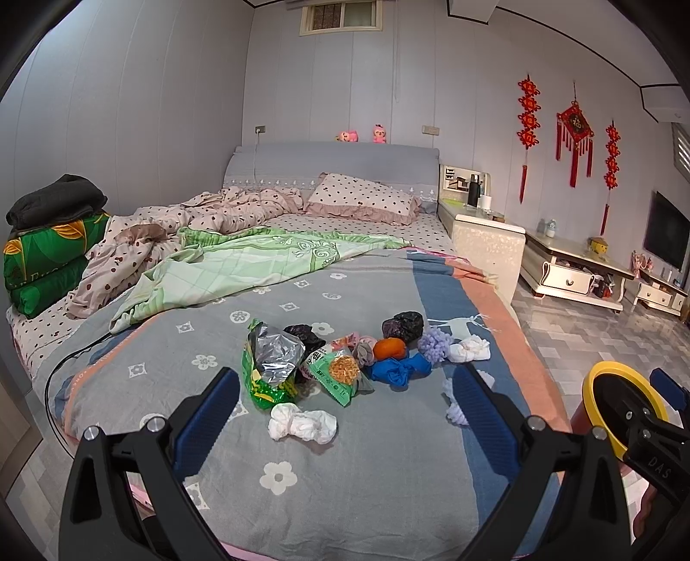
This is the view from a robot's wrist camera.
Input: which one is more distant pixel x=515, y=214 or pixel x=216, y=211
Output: I think pixel x=515, y=214.
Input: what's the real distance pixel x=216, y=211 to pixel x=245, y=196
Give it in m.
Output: Somewhere around 0.24 m.
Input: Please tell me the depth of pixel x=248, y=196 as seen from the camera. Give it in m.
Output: That's 1.70 m.
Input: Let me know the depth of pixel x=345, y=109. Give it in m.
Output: 2.08 m or so.
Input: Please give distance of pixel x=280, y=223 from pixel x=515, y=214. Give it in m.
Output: ~2.18 m
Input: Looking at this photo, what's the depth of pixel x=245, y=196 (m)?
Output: Depth: 1.70 m.
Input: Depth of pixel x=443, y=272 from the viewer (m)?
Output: Estimated at 0.77 m.
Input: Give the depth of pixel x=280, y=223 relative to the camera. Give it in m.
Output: I'd estimate 1.53 m.
